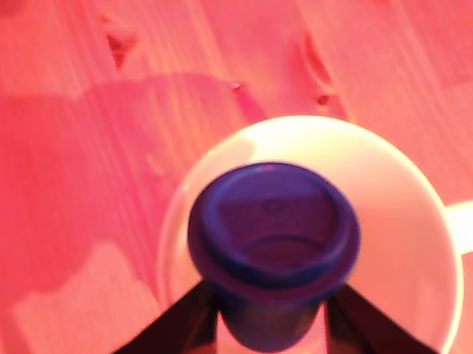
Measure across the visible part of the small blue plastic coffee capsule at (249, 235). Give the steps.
Physical span ≈ 3.0 cm
Opposite edges: (198, 196), (329, 296)
Span in the image = sqrt((329 - 198)^2 + (296 - 196)^2) = 165 px
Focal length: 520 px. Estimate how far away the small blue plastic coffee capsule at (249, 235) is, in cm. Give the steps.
Distance = focal length * physical span / span in the image = 520 * 3.0 / 165 = 9.5 cm
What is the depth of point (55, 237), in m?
0.206
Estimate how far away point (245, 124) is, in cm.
23.2
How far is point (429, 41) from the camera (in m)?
0.261
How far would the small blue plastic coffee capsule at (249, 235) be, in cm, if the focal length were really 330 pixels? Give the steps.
Distance = focal length * physical span / span in the image = 330 * 3.0 / 165 = 6.0 cm
